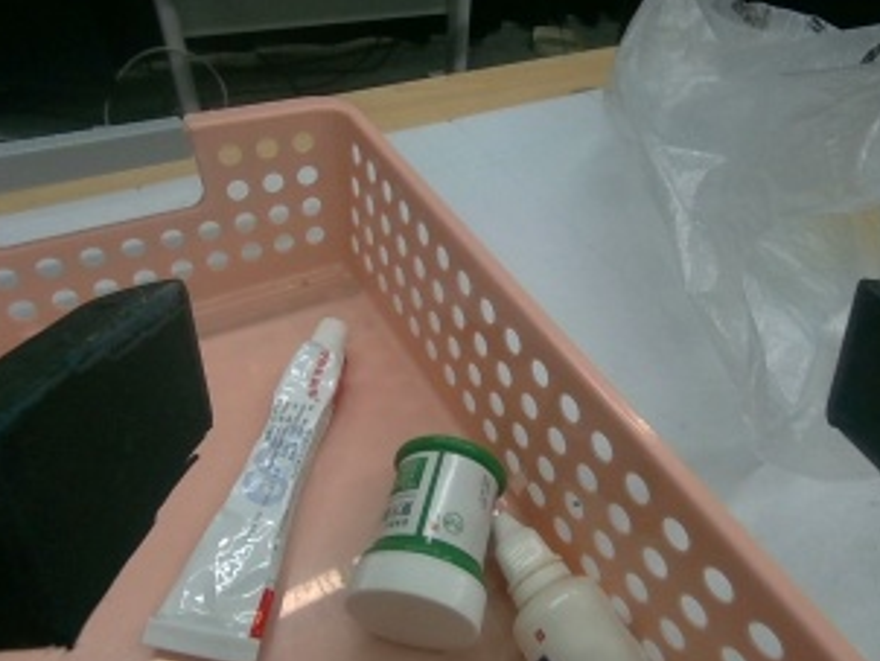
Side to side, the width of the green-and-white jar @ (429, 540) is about 3.3cm.
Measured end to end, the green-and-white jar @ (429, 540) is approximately 6.4cm.
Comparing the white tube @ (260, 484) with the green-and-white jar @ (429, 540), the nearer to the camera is the green-and-white jar.
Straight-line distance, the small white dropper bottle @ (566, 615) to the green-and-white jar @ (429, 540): 4.5cm.
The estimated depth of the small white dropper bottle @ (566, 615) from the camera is 18.0cm.
